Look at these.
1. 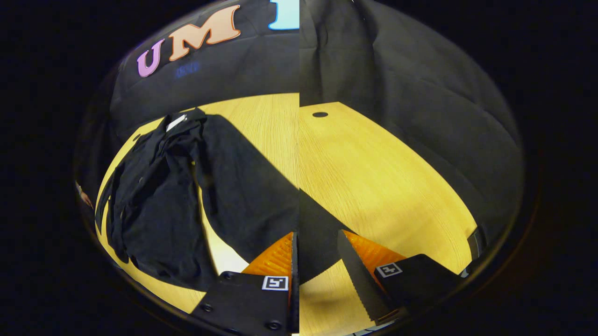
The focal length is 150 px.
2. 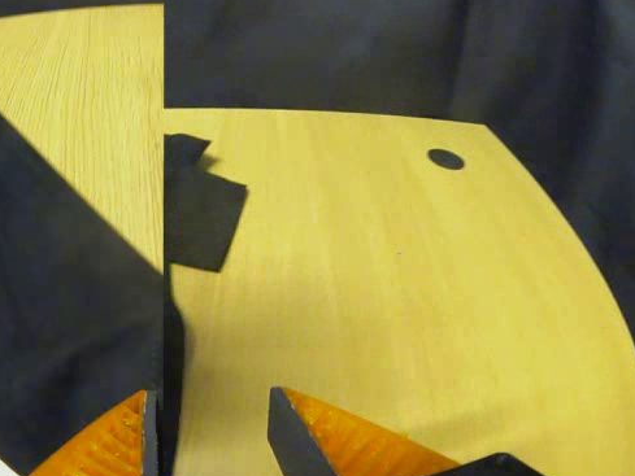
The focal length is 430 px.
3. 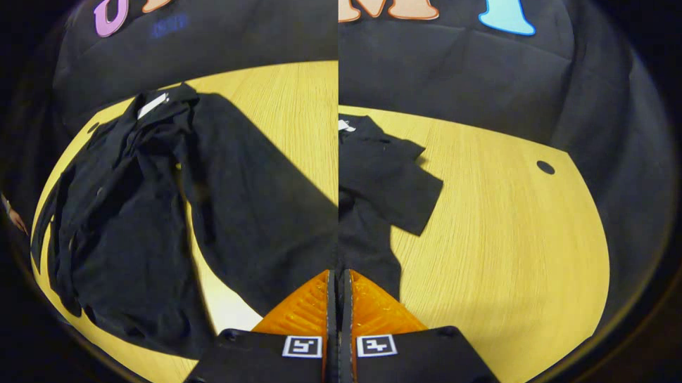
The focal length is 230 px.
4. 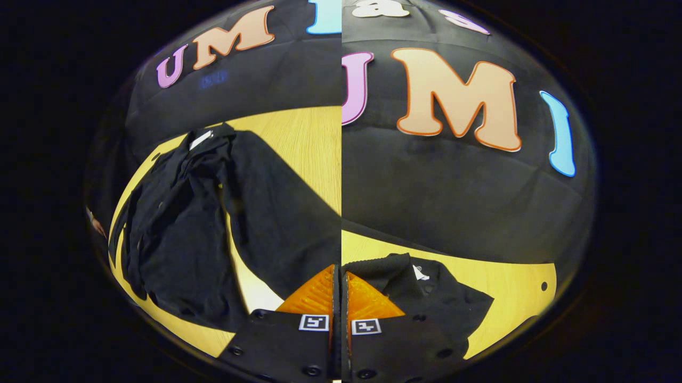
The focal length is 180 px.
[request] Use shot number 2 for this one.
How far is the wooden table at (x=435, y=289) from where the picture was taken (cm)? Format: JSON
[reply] {"answer_cm": 37.5}
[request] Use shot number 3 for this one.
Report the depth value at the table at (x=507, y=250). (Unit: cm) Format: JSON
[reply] {"answer_cm": 25.8}
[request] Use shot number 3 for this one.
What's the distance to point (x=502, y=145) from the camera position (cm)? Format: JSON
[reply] {"answer_cm": 47.3}
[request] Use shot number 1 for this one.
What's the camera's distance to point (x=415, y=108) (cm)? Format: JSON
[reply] {"answer_cm": 49.3}
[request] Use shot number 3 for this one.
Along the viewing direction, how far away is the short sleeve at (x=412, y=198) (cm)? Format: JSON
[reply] {"answer_cm": 33.5}
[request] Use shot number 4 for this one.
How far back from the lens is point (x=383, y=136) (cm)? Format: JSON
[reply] {"answer_cm": 39.1}
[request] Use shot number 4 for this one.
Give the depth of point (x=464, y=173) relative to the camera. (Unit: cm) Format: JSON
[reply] {"answer_cm": 37.0}
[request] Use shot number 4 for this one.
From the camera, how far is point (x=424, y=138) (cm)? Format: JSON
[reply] {"answer_cm": 36.7}
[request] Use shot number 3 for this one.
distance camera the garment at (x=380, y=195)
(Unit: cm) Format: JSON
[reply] {"answer_cm": 33.0}
